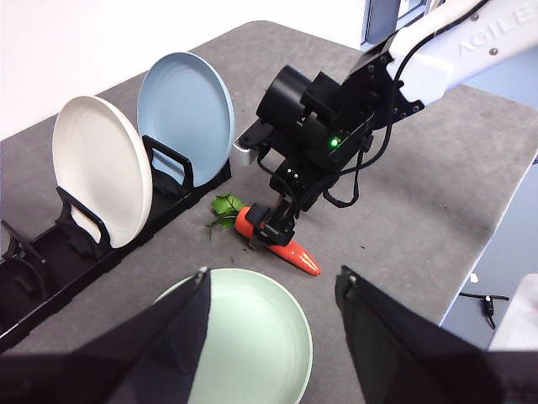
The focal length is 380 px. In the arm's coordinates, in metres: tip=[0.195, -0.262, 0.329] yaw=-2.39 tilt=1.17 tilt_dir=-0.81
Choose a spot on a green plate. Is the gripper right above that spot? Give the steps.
Green plate: pixel (256, 353)
Where the gripper would land: below the picture
Offset right in the picture ≈ -0.026 m
Offset up in the picture ≈ 0.117 m
Picture right, in the arm's axes = (cos(yaw), sin(yaw)) = (cos(-2.39), sin(-2.39)) = (-0.731, -0.683)
Picture up, in the arm's axes = (-sin(yaw), cos(yaw)) = (0.683, -0.731)
Move = offset right · picture right + offset up · picture up = -0.026 · (-0.731, -0.683) + 0.117 · (0.683, -0.731) = (0.099, -0.068) m
Goal = tip + move = (0.195, -0.262) + (0.099, -0.068) = (0.294, -0.330) m
Length of the move = √(0.099² + (-0.068)²) = 0.120 m
Lined up (within 0.02 m)? 0.120 ≥ 0.02, so no
